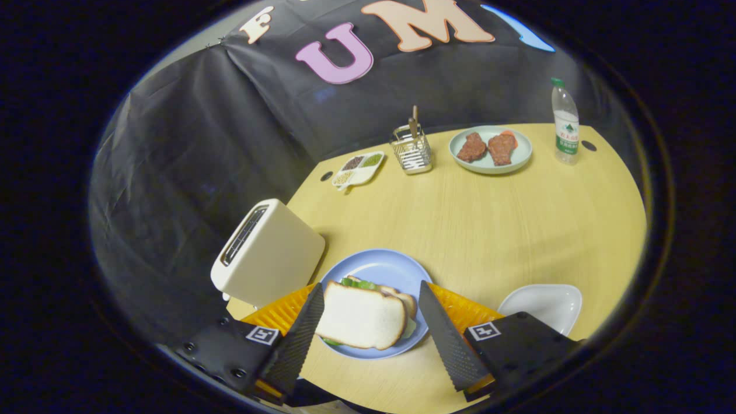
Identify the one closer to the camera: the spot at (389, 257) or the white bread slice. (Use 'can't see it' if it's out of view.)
the white bread slice
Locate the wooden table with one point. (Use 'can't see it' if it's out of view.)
(492, 224)
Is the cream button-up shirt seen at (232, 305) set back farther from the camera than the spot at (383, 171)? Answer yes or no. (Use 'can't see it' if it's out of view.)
can't see it
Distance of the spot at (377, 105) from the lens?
660 mm
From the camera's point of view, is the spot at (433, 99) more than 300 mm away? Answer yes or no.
yes
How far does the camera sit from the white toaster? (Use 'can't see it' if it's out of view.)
288 mm
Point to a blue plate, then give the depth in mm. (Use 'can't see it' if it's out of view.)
(380, 267), 288 mm
